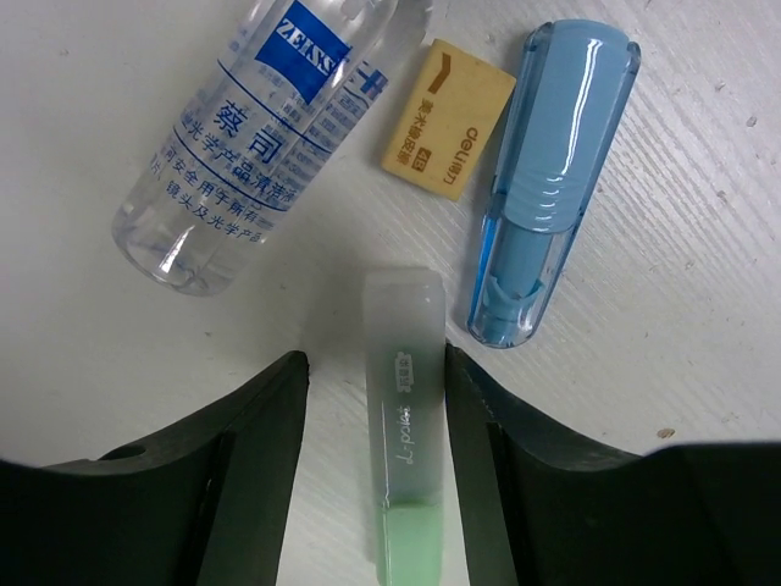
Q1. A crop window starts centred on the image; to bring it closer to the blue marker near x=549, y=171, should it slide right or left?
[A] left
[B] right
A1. B

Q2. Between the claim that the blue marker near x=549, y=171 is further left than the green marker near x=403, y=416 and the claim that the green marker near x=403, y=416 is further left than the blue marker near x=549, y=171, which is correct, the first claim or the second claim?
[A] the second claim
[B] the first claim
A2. A

